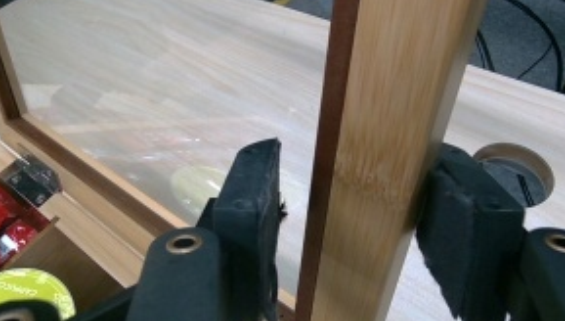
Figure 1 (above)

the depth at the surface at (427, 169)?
82 mm.
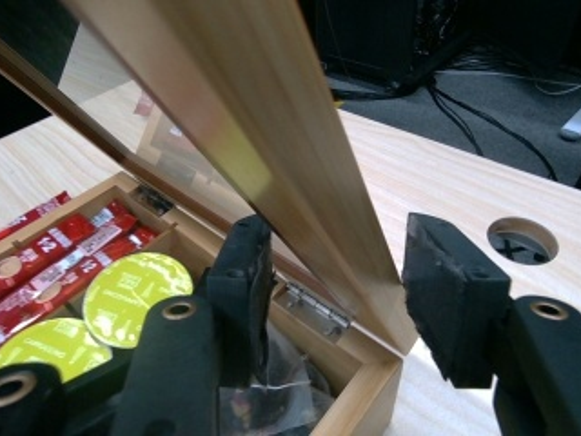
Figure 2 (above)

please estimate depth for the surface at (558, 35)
1394 mm.
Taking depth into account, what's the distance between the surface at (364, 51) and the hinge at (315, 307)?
1683 mm.
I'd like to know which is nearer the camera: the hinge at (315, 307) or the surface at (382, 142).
The hinge at (315, 307).
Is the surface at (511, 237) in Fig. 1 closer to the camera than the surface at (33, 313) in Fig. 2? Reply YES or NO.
YES.
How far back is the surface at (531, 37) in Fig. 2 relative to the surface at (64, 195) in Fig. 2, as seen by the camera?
1140 mm.
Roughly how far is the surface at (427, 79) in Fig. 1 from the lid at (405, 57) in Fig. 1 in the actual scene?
5 mm.
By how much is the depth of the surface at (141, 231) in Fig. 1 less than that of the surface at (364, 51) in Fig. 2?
1478 mm.
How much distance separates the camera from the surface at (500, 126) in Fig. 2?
1499 mm.
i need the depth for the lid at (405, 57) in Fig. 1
70 mm.
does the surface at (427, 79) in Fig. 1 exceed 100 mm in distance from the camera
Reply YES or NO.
NO.
